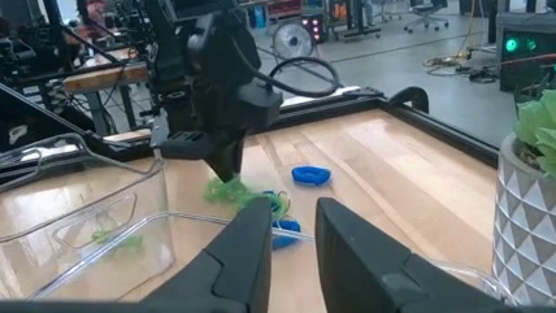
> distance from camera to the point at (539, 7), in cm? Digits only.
303.1
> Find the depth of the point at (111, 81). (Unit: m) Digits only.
2.368
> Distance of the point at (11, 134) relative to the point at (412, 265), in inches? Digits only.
36.0
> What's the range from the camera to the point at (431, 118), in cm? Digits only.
72.2
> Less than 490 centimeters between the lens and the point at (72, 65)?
yes
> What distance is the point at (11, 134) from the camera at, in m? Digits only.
0.798
